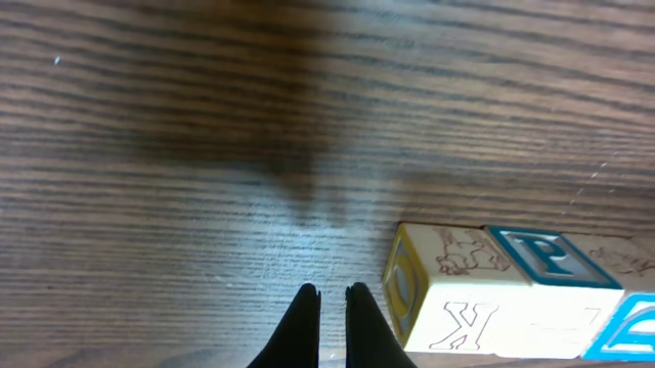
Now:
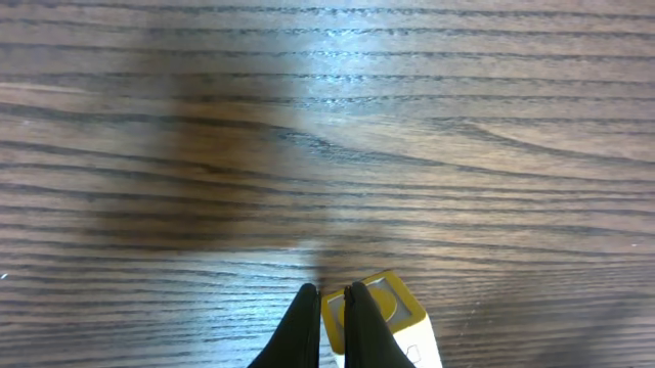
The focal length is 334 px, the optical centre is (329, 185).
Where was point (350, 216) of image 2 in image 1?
[470, 20]
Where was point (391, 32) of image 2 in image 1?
out of view
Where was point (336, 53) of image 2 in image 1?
out of view
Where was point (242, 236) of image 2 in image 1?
[329, 36]
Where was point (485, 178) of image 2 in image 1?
out of view
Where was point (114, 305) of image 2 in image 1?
[178, 113]
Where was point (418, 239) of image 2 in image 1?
[550, 66]
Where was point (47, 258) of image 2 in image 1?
[102, 42]
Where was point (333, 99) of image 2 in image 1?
out of view
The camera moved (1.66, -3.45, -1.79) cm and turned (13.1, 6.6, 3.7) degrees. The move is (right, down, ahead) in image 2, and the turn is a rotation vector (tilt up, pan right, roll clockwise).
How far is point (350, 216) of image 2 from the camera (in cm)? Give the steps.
In image 1: (470, 20)
Lens distortion: small
With the camera's turn undone = (470, 20) rotated by (-13.1, -6.6, -3.7) degrees = (410, 105)
Shift in y = 105 - 216 = -111 px
Pixels from centre = 105 - 185 = -80 px
Depth = (focal length * move down - pixels from centre * move ahead) / shift = (334 * (-3.45) - (-80) * (-1.79)) / (-111) = (-1152.3 - 143.2) / (-111) = -1295.5 / (-111) = 11.7 cm
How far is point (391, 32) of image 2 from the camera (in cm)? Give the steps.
In image 1: out of view, so can't triangulate
Depth by eye: about 10.3 cm
